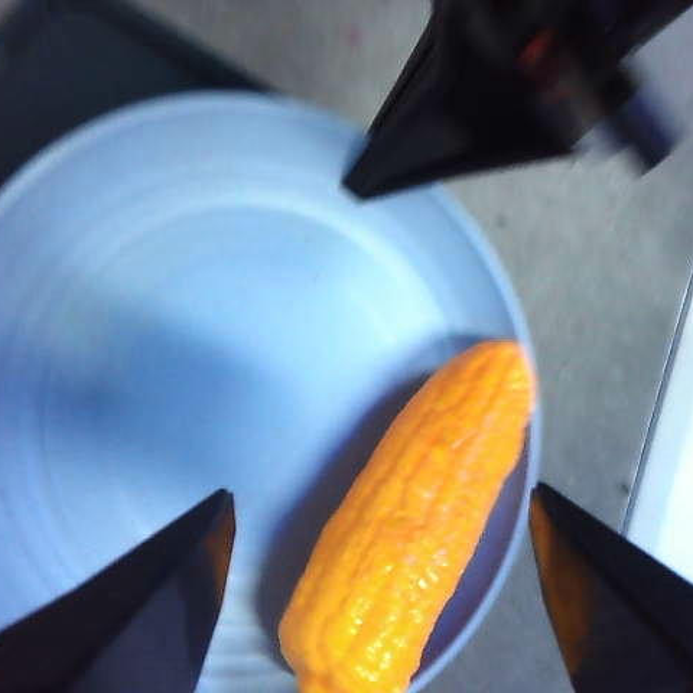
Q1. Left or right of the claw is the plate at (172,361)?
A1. left

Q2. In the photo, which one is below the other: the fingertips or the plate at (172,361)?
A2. the fingertips

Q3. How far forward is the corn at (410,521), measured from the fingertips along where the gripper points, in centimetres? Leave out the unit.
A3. 7.9

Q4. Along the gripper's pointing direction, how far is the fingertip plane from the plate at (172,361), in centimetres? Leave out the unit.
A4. 12.0

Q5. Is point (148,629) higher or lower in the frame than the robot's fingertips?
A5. lower

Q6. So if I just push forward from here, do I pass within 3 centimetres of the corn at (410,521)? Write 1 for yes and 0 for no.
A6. 0

